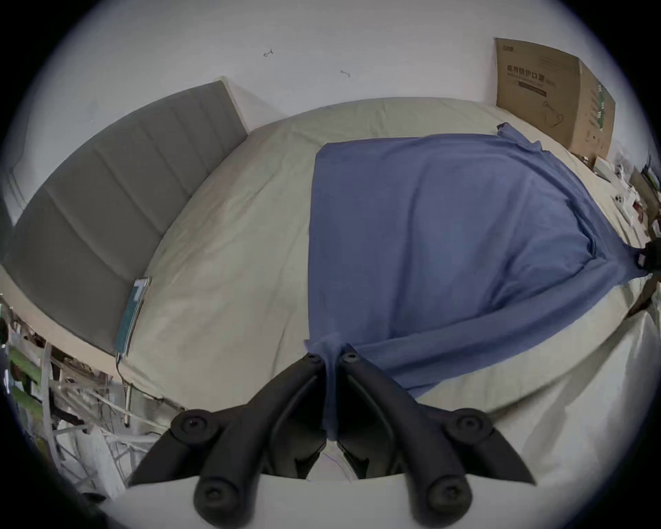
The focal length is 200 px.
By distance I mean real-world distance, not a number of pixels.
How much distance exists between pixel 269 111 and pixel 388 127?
76.1 cm

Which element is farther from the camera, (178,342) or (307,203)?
(307,203)

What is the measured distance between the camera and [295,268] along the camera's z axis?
0.708ft

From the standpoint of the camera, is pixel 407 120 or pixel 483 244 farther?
pixel 407 120

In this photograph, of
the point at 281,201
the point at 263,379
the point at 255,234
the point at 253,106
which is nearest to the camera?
the point at 263,379

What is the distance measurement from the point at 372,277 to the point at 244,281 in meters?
0.149

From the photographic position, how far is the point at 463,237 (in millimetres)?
180

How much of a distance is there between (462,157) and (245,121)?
42.67 inches

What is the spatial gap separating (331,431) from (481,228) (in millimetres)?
236

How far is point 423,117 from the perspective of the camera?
454 mm

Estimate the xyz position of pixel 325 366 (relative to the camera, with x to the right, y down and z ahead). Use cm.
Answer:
(-0.3, 4.8, 8.6)

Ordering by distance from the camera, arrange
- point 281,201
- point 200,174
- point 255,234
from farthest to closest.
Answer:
point 200,174 > point 281,201 > point 255,234

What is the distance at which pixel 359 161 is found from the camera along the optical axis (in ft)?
1.026

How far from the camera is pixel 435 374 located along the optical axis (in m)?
0.114

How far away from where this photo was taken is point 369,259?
190 millimetres

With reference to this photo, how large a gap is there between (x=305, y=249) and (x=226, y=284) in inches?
4.33

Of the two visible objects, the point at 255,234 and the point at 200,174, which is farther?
the point at 200,174

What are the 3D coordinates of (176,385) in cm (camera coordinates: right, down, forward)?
(-18.1, 14.2, 15.4)

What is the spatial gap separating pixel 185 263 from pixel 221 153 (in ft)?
1.933

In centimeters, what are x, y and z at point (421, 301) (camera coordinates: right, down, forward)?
(7.6, 3.0, 15.1)

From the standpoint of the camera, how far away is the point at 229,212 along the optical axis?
0.329 metres

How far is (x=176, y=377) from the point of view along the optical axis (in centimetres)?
16.0

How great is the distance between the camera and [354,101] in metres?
0.750
